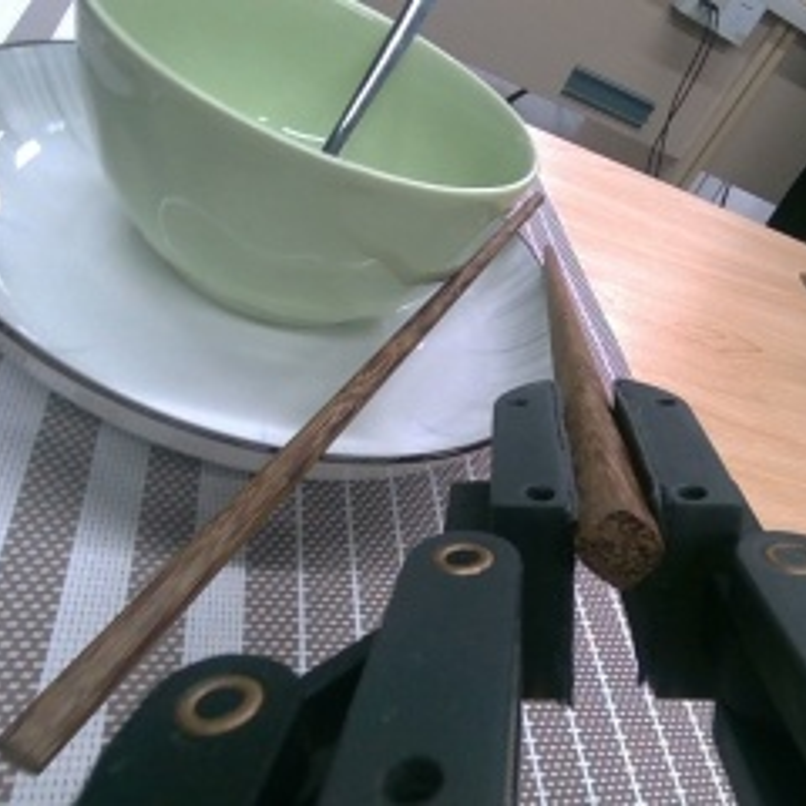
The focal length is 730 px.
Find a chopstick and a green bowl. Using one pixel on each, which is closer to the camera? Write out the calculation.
Chopstick: pixel (616, 532), depth ≈ 7.8 cm
Green bowl: pixel (310, 236), depth ≈ 16.7 cm
Compare the depths: 7.8 < 16.7
Closer to the camera: chopstick
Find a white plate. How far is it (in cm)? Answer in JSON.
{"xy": [206, 377], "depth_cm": 18.3}
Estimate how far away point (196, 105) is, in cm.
14.4
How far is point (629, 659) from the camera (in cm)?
19.4
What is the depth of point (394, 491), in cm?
19.6
